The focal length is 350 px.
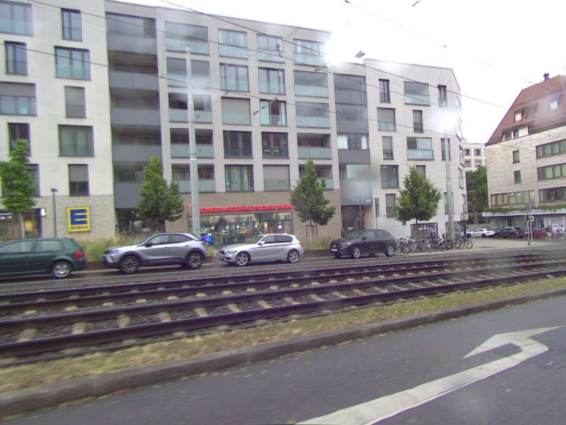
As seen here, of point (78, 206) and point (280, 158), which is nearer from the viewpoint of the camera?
point (78, 206)

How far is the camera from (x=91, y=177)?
27.5m

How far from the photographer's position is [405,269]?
38.4ft

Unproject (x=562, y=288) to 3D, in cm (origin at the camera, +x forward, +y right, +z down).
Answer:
(727, 608, 158)

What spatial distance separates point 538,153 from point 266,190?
43.8 metres

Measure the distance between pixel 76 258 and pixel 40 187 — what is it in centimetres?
1725

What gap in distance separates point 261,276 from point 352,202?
2921 cm

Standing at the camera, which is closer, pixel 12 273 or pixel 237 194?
pixel 12 273

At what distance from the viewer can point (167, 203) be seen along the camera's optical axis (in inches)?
846

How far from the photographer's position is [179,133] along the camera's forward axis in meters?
33.2

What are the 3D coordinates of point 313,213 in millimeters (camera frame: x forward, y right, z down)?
(25243, 2255, 56)

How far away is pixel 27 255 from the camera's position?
1234cm

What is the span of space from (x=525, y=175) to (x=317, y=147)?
3893 centimetres

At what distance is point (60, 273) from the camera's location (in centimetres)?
1275

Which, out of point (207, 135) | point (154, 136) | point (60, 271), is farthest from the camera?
point (207, 135)

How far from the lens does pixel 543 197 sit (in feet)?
162

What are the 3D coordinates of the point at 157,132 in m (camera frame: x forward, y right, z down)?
(31.44, -11.08, -6.82)

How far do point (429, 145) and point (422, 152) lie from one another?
128 cm

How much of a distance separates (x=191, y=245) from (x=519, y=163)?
56180mm

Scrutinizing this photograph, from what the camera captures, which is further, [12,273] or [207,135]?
[207,135]

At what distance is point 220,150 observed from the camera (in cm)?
3049

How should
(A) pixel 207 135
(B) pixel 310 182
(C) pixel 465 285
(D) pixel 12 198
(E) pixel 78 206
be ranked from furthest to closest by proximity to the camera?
(A) pixel 207 135, (E) pixel 78 206, (B) pixel 310 182, (D) pixel 12 198, (C) pixel 465 285

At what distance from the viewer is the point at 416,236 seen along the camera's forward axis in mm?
24896
